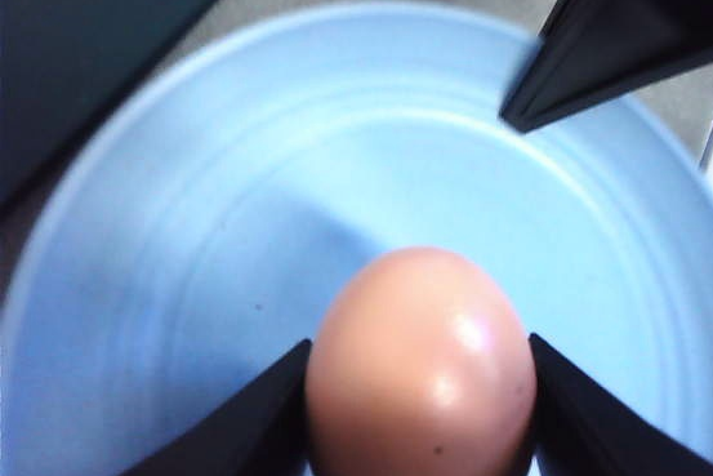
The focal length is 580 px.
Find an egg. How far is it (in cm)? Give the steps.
Position in the image: (419, 391)
Opposite edges: (306, 384), (535, 384)
Apparent size = 535 − 306 = 229 px
True size ≈ 4.0 cm
Depth = focal length × true size ÷ apparent size = 580 × 4.0 ÷ 229 = 10.1 cm
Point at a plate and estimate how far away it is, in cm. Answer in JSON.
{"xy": [330, 137], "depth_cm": 18.7}
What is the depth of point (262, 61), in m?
0.16
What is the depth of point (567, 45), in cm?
18.3
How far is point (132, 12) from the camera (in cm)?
29.1
